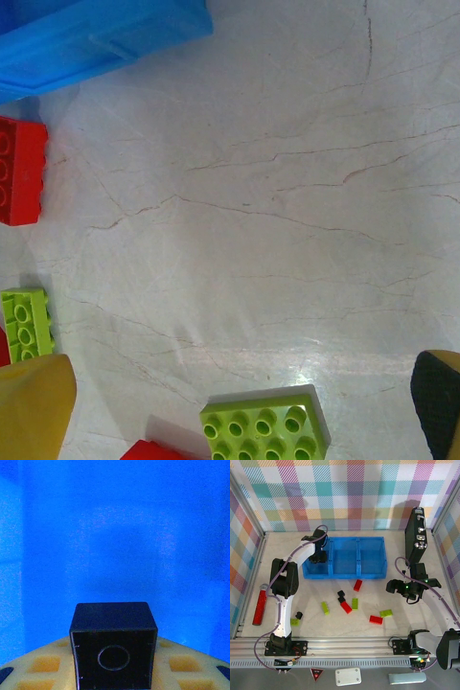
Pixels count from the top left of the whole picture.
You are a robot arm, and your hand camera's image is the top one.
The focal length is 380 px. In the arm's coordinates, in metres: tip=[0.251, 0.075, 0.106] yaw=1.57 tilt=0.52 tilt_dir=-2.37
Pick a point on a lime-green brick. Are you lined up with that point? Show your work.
Lime-green brick: pixel (266, 426)
Spot straight below the gripper: (317, 284)
Error right in the picture ≈ -0.024 m
Error up in the picture ≈ -0.075 m
Picture right, in the arm's axes = (cos(yaw), sin(yaw)) = (cos(1.57), sin(1.57)) = (0.001, 1.000)
Picture up, in the arm's axes = (-sin(yaw), cos(yaw)) = (-1.000, 0.001)
Move = error right × picture right + error up × picture up = -0.024 × (0.001, 1.000) + (-0.075) × (-1.000, 0.001) = (0.075, -0.024) m
New position = tip + move = (0.251, 0.075) + (0.075, -0.024) = (0.326, 0.051) m
Length of the move = √(0.075² + (-0.024)²) = 0.079 m
Lined up (within 0.02 m)? 0.079 ≥ 0.02, so no
